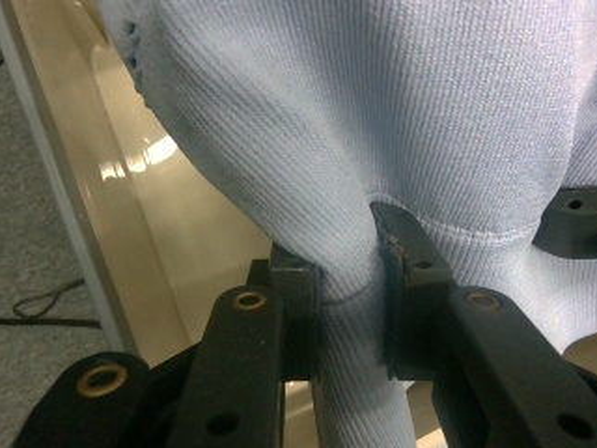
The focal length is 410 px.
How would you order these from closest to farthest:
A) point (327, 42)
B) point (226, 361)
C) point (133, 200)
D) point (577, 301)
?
point (226, 361) → point (327, 42) → point (577, 301) → point (133, 200)

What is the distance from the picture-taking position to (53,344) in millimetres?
760

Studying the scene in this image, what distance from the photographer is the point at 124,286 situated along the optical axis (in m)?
0.141

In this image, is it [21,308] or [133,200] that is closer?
[133,200]

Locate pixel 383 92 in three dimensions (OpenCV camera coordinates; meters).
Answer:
(0.017, -0.027, 0.081)

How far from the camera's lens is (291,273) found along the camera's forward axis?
79 millimetres

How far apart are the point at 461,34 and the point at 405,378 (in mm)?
74

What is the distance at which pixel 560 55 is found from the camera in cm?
8.7

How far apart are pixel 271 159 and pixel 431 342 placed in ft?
0.154

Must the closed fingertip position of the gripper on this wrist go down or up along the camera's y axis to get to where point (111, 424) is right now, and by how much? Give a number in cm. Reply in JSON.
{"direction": "down", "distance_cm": 1.8}

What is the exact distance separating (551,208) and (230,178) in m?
0.083

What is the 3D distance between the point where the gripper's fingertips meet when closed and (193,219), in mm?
122

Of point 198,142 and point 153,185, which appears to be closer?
point 198,142

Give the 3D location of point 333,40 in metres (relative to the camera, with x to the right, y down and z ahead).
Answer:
(0.007, -0.036, 0.078)

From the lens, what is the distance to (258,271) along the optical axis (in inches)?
3.47

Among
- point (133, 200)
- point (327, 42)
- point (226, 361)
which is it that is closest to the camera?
point (226, 361)

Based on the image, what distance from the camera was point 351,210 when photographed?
0.084 metres

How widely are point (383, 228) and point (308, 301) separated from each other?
0.083 feet

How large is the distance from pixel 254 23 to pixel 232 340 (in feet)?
0.183

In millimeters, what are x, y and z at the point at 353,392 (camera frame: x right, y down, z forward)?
(12, 36, 87)

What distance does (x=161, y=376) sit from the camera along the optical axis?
65 millimetres

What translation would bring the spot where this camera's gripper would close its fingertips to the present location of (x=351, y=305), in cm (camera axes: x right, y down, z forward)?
(0.0, 1.1, -2.7)

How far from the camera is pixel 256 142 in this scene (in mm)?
74

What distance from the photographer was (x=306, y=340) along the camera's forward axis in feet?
0.267

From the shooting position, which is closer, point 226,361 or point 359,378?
point 226,361

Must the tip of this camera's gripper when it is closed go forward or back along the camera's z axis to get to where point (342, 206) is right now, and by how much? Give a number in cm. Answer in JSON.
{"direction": "back", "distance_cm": 3.0}
